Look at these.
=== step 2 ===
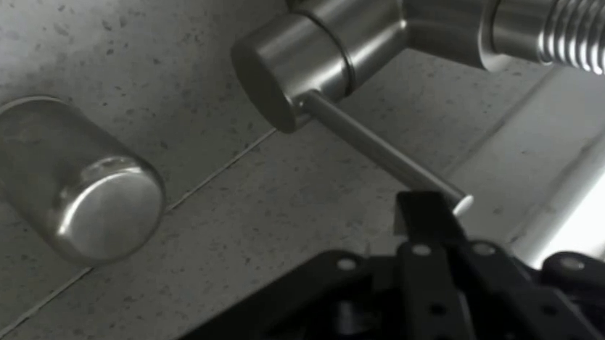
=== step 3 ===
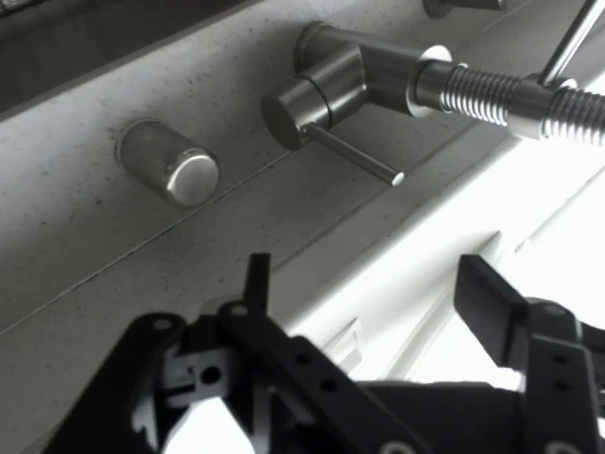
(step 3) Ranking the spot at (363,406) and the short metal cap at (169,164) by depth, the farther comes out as the short metal cap at (169,164).
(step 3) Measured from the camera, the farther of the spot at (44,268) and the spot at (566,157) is the spot at (566,157).
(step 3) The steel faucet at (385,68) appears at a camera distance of 0.318m.
